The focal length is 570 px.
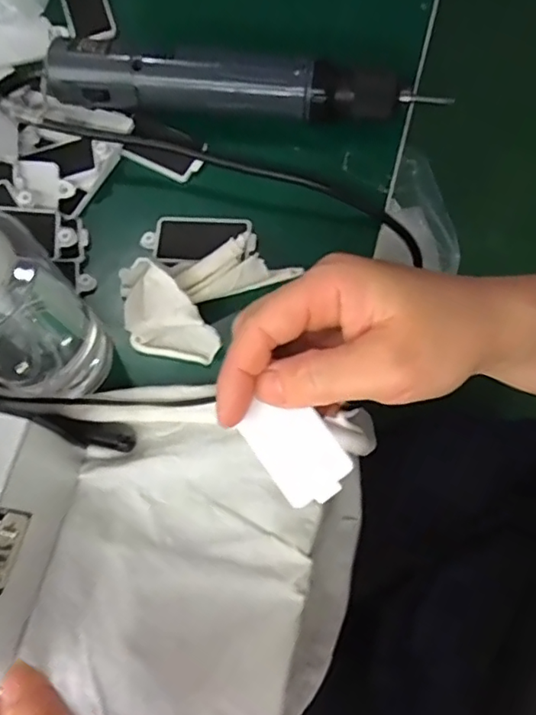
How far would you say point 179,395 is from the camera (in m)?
0.326

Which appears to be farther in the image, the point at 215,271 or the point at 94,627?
the point at 215,271

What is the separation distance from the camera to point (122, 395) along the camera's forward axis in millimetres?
325

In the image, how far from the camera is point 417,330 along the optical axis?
0.228 metres

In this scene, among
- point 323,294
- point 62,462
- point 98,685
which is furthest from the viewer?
point 62,462

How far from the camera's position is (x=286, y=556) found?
1.003ft

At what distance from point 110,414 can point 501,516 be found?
25.0cm

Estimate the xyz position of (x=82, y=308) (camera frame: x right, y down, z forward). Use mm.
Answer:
(-101, -27, 313)

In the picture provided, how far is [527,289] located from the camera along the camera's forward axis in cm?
25.6

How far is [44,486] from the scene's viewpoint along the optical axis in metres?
0.314

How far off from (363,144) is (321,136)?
0.093 feet

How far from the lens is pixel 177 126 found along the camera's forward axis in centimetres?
39.3

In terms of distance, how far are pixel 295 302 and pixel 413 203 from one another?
2.457ft

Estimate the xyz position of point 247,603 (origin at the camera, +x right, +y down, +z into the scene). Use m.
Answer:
(-0.011, 0.129, 0.300)

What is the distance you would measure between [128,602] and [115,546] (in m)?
0.029

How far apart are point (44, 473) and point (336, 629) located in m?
0.214

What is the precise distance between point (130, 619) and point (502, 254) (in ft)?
3.360

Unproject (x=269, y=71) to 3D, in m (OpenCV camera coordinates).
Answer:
(0.001, -0.181, 0.363)

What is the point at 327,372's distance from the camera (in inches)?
9.03

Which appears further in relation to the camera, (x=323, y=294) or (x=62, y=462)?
(x=62, y=462)

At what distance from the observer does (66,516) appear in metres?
0.314

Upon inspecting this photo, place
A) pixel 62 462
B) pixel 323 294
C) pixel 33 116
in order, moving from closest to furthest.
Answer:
pixel 323 294
pixel 62 462
pixel 33 116
